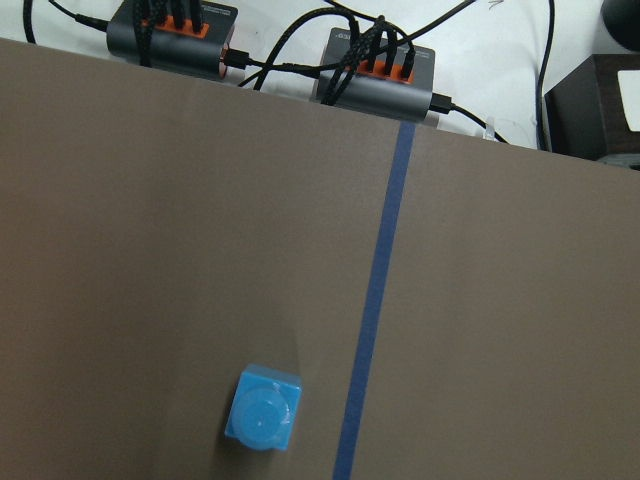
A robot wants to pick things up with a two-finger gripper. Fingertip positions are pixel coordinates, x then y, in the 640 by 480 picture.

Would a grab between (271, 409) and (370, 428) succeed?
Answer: No

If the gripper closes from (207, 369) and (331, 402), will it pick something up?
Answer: Yes

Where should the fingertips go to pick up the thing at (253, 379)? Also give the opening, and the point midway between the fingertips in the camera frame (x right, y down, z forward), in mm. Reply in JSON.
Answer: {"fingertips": [[215, 391], [313, 416]], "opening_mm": 53, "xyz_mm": [-29, 86, 241]}

